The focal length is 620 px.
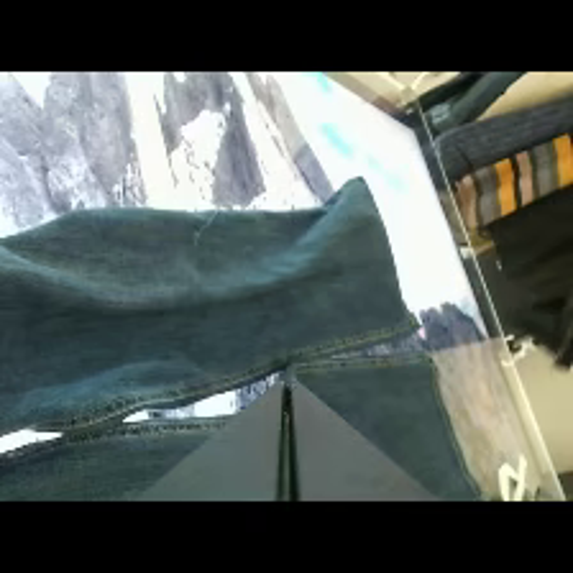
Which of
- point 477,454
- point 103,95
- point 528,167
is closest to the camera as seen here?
point 103,95

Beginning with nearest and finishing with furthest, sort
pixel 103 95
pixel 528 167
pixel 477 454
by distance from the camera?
pixel 103 95 → pixel 477 454 → pixel 528 167

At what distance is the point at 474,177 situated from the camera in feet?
4.489

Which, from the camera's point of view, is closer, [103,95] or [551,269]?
[103,95]

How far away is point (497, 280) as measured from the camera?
148.0cm

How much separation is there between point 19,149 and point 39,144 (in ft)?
0.080

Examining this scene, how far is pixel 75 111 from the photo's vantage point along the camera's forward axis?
1.976ft

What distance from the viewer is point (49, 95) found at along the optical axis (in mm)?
583

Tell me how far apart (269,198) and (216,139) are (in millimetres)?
105

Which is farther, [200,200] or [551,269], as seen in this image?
[551,269]

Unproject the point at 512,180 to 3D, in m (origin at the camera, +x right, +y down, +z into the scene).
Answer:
(0.531, -0.255, 1.337)

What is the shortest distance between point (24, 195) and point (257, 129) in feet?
1.402

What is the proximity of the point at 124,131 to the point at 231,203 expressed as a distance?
0.158 m

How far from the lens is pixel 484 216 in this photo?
1356 millimetres

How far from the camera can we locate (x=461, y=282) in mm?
1221

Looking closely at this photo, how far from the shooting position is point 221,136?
2.585ft

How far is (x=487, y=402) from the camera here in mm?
1071

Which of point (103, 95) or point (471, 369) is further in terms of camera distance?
point (471, 369)

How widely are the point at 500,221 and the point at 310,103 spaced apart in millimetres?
587

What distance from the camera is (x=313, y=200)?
90.4cm

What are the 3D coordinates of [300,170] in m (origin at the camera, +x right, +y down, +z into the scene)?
(0.047, -0.190, 0.918)

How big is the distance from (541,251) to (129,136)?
1075 mm

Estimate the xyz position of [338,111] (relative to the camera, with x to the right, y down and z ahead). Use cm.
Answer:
(12.7, -34.0, 112.1)
